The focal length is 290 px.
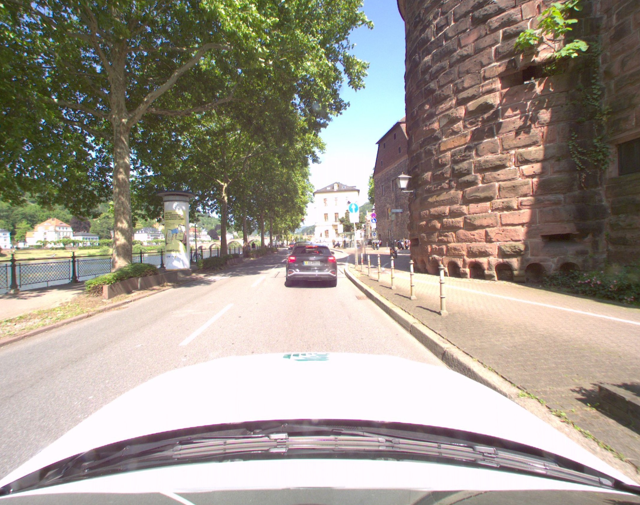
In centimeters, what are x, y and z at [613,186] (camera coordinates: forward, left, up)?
(757, -722, 162)

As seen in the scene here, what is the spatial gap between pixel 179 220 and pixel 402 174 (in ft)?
35.5

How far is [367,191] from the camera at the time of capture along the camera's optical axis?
3134 inches

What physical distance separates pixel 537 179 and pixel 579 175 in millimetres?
864

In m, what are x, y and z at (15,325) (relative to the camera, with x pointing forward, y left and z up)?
(5.90, 6.59, -1.55)

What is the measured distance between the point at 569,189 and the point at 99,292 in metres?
13.4

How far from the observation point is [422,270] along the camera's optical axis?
11.3 meters

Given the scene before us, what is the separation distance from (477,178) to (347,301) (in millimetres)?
5424

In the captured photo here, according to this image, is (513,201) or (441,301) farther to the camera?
(513,201)

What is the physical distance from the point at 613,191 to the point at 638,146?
41.8 inches

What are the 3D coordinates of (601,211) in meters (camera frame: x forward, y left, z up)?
(7.77, -7.10, 1.03)

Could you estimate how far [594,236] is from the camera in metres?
7.90

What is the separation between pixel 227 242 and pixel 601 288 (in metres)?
21.8

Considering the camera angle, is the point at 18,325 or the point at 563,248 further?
the point at 563,248

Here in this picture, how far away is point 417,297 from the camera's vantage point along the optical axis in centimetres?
702

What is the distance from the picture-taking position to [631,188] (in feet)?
23.6

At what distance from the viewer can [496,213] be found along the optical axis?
8.73 meters

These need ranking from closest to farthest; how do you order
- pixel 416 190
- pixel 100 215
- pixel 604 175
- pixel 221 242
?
1. pixel 604 175
2. pixel 416 190
3. pixel 100 215
4. pixel 221 242

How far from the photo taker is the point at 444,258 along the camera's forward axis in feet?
32.8

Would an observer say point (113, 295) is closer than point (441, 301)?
No

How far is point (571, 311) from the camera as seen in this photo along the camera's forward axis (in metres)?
5.23

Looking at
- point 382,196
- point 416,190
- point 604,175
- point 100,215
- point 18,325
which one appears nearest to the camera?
point 18,325

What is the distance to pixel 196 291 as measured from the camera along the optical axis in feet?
32.2
